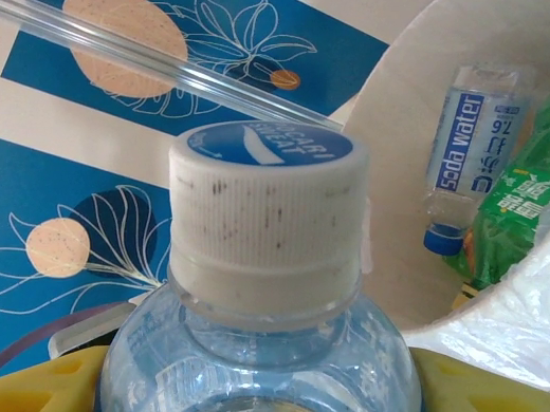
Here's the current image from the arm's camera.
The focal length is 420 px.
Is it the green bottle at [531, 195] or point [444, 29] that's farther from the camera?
point [444, 29]

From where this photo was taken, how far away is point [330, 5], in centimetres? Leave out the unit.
63.0

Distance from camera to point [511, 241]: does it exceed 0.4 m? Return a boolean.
false

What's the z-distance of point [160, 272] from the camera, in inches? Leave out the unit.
29.2

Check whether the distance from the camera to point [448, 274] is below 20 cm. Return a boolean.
false

